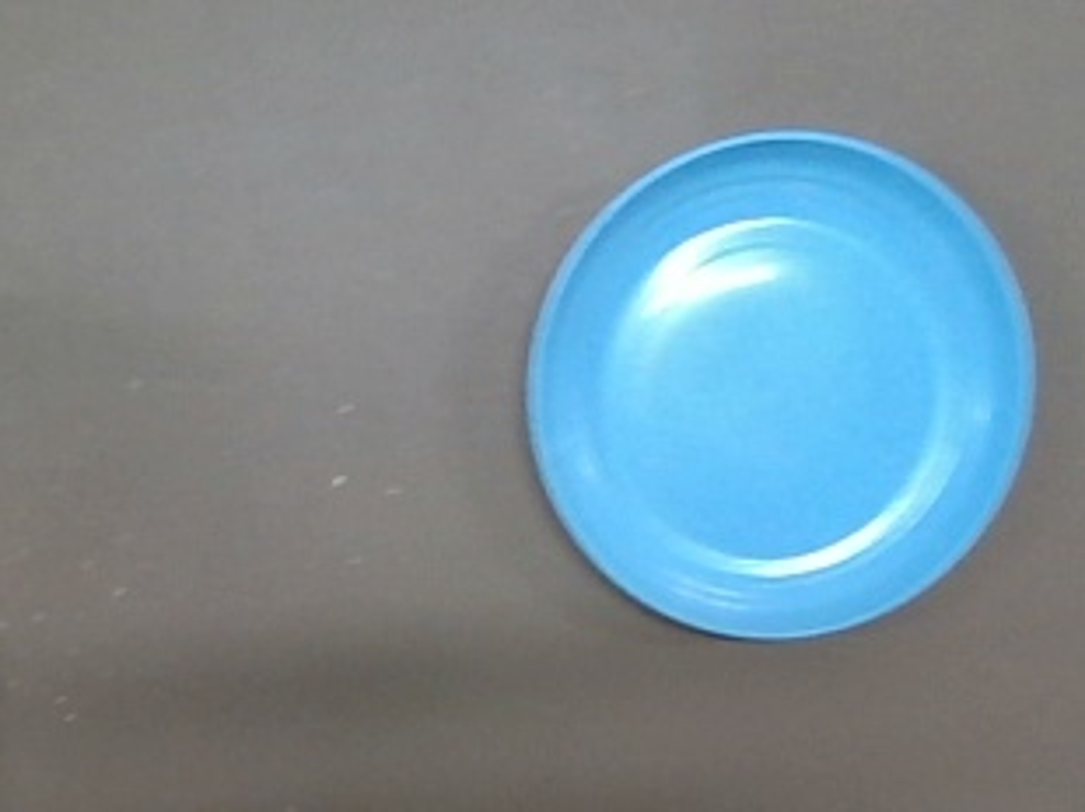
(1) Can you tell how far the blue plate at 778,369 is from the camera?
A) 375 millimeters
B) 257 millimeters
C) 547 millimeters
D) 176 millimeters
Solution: C
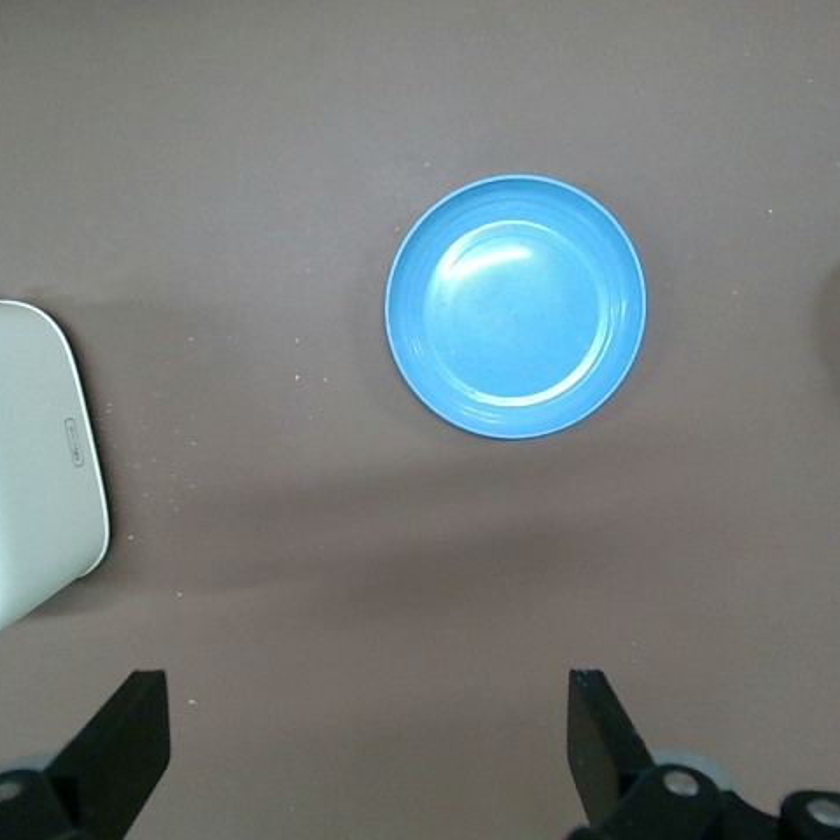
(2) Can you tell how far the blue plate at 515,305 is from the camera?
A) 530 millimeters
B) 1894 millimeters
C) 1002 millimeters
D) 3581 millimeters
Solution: A
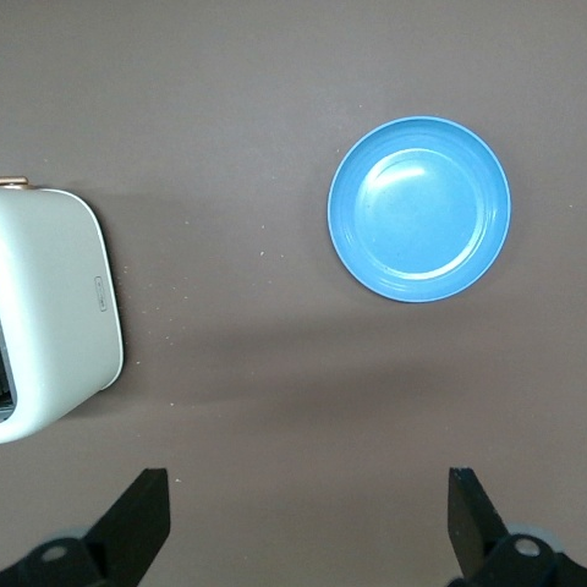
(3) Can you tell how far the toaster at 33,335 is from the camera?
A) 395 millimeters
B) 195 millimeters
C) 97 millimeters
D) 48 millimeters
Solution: A
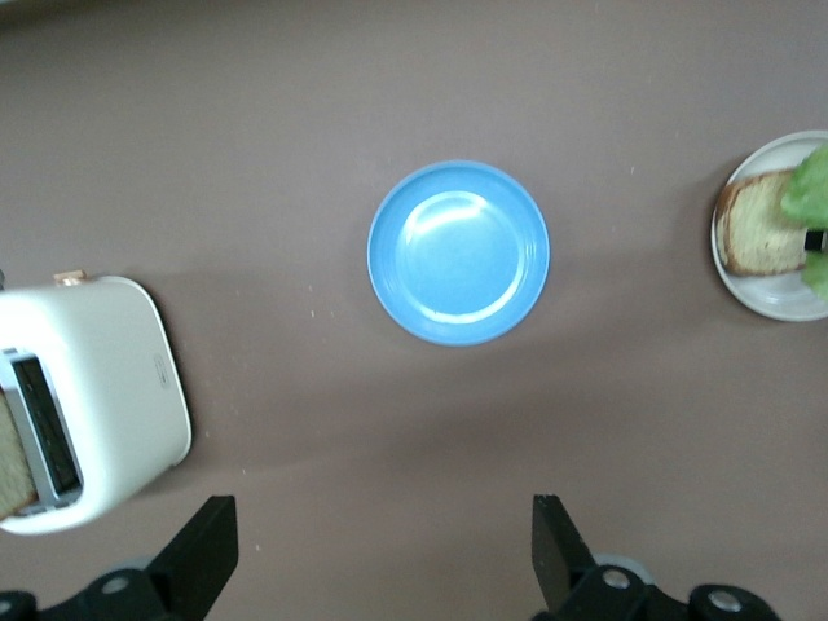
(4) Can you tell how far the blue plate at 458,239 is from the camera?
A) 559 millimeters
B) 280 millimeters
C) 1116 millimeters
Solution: A
